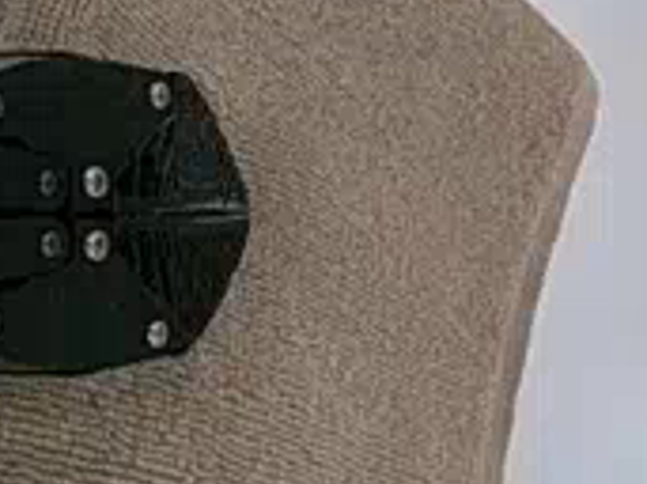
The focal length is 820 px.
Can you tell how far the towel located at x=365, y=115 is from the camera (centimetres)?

Approximately 25.7 cm.

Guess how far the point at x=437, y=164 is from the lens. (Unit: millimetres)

Approximately 271 mm.

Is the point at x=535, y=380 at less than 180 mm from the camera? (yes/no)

No.

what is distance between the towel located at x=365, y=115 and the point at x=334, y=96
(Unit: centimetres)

Approximately 1.2 cm.

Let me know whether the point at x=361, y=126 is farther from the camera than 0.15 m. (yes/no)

Yes.

